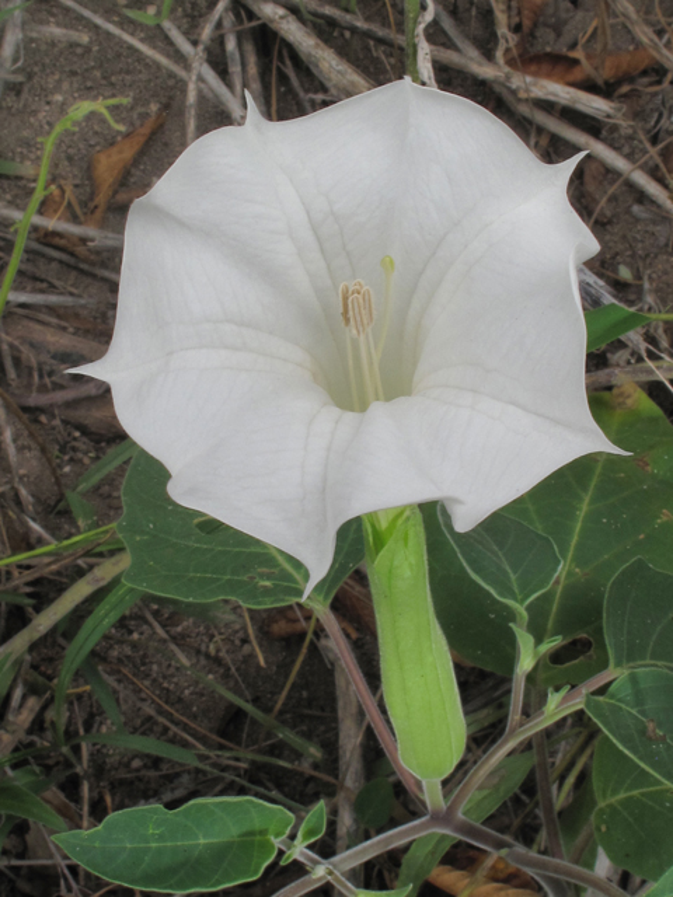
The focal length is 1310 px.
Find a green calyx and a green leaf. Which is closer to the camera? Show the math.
Green calyx: pixel (414, 646), depth ≈ 31.4 cm
Green leaf: pixel (213, 550), depth ≈ 36.8 cm
Compare the depths: 31.4 < 36.8
Closer to the camera: green calyx
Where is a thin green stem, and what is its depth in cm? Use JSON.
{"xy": [523, 736], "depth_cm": 33.5}
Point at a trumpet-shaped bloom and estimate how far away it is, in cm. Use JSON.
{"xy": [354, 317], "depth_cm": 32.0}
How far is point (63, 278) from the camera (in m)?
0.469
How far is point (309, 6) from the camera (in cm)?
47.2
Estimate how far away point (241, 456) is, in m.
0.283
